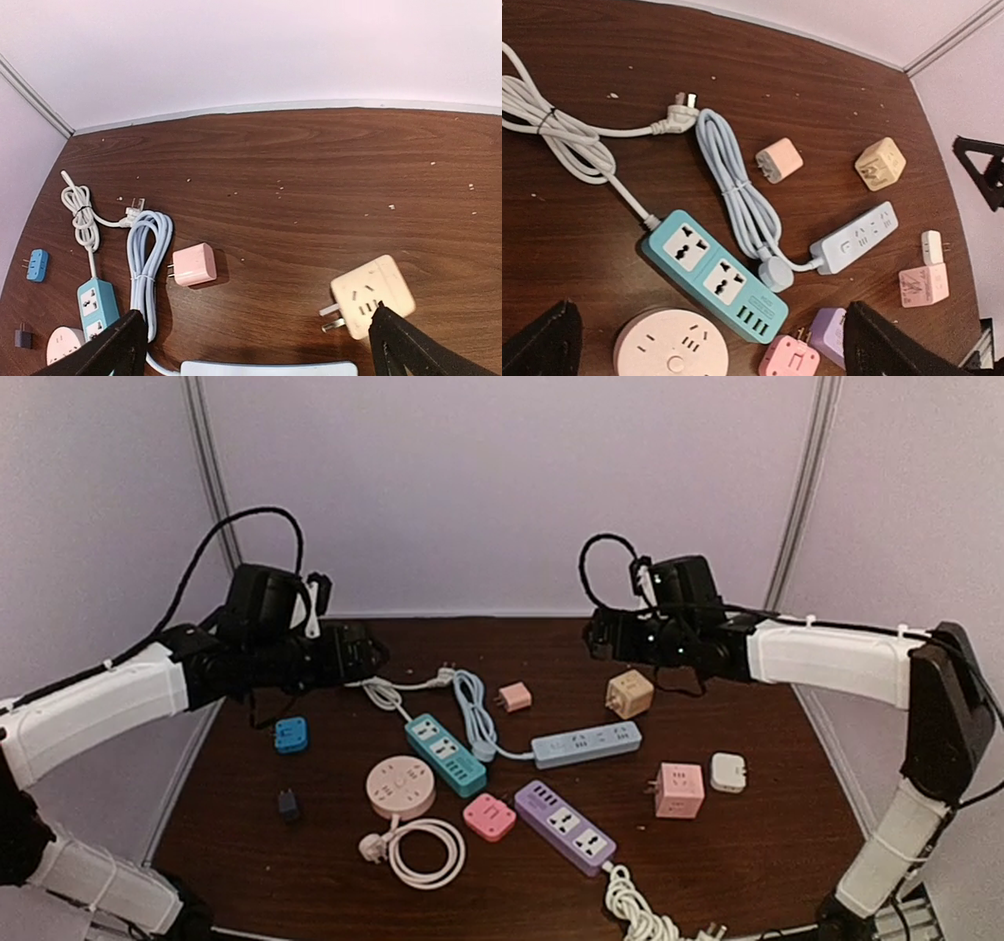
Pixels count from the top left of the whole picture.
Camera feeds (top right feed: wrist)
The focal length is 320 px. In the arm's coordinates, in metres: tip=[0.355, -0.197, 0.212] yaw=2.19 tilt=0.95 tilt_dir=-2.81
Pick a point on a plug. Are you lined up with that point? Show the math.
Plug: at (775, 273)
Where the gripper would land, going straight down: (626, 310)
Error right in the picture ≈ 0.137 m
Error up in the picture ≈ 0.039 m
Picture right, in the arm's axes = (cos(yaw), sin(yaw)) = (cos(2.19), sin(2.19)) = (-0.580, 0.814)
Picture up, in the arm's axes = (-sin(yaw), cos(yaw)) = (-0.814, -0.580)
Move = error right × picture right + error up × picture up = 0.137 × (-0.580, 0.814) + 0.039 × (-0.814, -0.580) = (-0.111, 0.089) m
Goal = tip + move = (0.355, -0.197) + (-0.111, 0.089) = (0.244, -0.108) m
Length of the move = √((-0.111)² + 0.089²) = 0.142 m
Lined up (within 0.02 m)? 0.142 ≥ 0.02, so no
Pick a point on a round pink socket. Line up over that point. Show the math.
Round pink socket: at (671, 345)
Where the gripper would land, going straight down: (626, 310)
Error right in the picture ≈ 0.035 m
Error up in the picture ≈ -0.029 m
Picture right, in the arm's axes = (cos(yaw), sin(yaw)) = (cos(2.19), sin(2.19)) = (-0.580, 0.814)
Picture up, in the arm's axes = (-sin(yaw), cos(yaw)) = (-0.814, -0.580)
Move = error right × picture right + error up × picture up = 0.035 × (-0.580, 0.814) + (-0.029) × (-0.814, -0.580) = (0.003, 0.045) m
Goal = tip + move = (0.355, -0.197) + (0.003, 0.045) = (0.358, -0.152) m
Length of the move = √(0.003² + 0.045²) = 0.045 m
Lined up already (within 0.02 m)? 0.045 ≥ 0.02, so no
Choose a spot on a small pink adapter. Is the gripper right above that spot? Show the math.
Small pink adapter: at (779, 159)
Where the gripper would land, going straight down: (626, 310)
Error right in the picture ≈ 0.158 m
Error up in the picture ≈ 0.173 m
Picture right, in the arm's axes = (cos(yaw), sin(yaw)) = (cos(2.19), sin(2.19)) = (-0.580, 0.814)
Picture up, in the arm's axes = (-sin(yaw), cos(yaw)) = (-0.814, -0.580)
Move = error right × picture right + error up × picture up = 0.158 × (-0.580, 0.814) + 0.173 × (-0.814, -0.580) = (-0.232, 0.028) m
Goal = tip + move = (0.355, -0.197) + (-0.232, 0.028) = (0.123, -0.169) m
Length of the move = √((-0.232)² + 0.028²) = 0.234 m
Lined up (within 0.02 m)? 0.234 ≥ 0.02, so no
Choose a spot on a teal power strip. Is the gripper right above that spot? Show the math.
Teal power strip: at (715, 276)
Where the gripper would land, going straight down: (626, 310)
Error right in the picture ≈ 0.076 m
Error up in the picture ≈ 0.036 m
Picture right, in the arm's axes = (cos(yaw), sin(yaw)) = (cos(2.19), sin(2.19)) = (-0.580, 0.814)
Picture up, in the arm's axes = (-sin(yaw), cos(yaw)) = (-0.814, -0.580)
Move = error right × picture right + error up × picture up = 0.076 × (-0.580, 0.814) + 0.036 × (-0.814, -0.580) = (-0.073, 0.041) m
Goal = tip + move = (0.355, -0.197) + (-0.073, 0.041) = (0.282, -0.156) m
Length of the move = √((-0.073)² + 0.041²) = 0.084 m
Lined up (within 0.02 m)? 0.084 ≥ 0.02, so no
